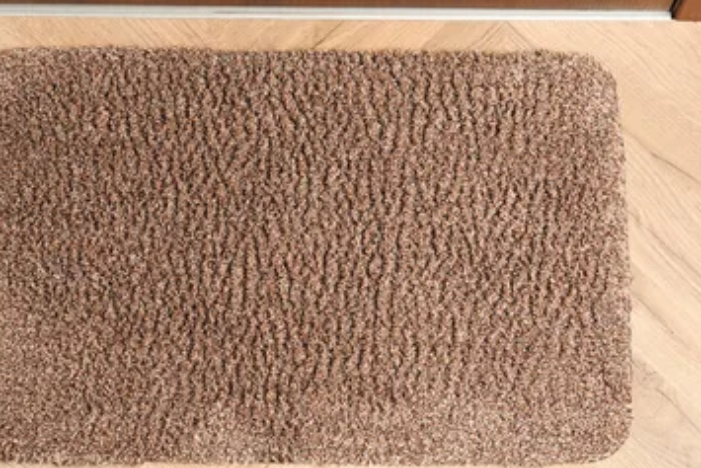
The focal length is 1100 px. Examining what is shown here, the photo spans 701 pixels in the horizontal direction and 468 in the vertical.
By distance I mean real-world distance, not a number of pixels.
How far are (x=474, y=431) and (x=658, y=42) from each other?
0.49 meters

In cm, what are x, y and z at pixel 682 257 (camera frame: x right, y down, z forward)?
(36, 3, 120)

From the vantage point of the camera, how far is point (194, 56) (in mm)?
1231

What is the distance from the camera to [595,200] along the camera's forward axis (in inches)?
47.5

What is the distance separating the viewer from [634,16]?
50.1 inches

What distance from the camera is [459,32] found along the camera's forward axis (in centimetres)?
126

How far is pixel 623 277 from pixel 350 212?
30cm

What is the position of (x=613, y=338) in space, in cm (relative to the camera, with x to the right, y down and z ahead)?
(28, 11, 116)

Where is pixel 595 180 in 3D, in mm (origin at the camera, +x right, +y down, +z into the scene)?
(266, -58, 1210)

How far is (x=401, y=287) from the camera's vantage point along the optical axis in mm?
1165

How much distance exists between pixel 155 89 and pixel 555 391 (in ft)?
1.78

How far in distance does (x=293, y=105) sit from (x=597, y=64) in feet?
1.13

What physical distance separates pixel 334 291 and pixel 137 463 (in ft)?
0.89

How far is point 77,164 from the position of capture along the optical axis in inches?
46.9

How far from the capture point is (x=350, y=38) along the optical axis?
4.12ft

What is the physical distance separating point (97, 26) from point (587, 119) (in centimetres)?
56

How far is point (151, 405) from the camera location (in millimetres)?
1123

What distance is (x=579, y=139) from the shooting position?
1.22 m
